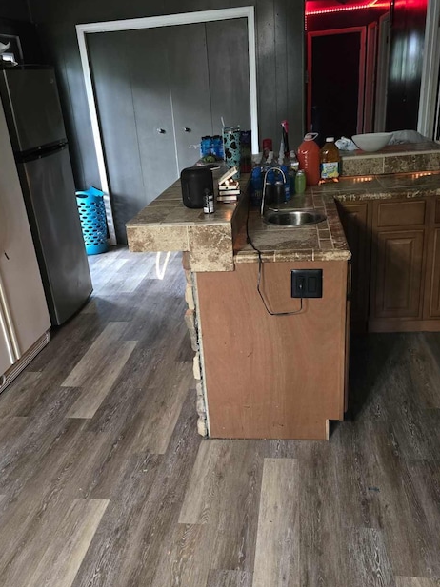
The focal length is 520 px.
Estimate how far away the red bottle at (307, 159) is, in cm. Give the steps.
Edge pixels: (308, 132), (308, 186)
Real size ≈ 31.8 cm
Size in pixels = 186 − 132 = 54 px
Distance from the camera = focal length × real size / size in pixels = 520 × 31.8 / 54 = 306.2 cm
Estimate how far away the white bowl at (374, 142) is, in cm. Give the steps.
Edge pixels: (351, 138), (392, 135)
Real size ≈ 25.7 cm
Size in pixels = √((392 − 351)² + (138 − 135)²) = 41 px
Distance from the camera = focal length × real size / size in pixels = 520 × 25.7 / 41 = 326.0 cm
